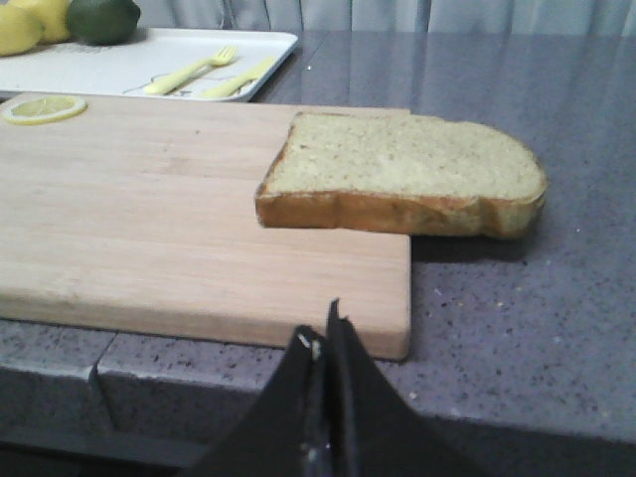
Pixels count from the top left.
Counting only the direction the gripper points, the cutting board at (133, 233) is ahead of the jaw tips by twelve centimetres.
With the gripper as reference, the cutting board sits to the left.
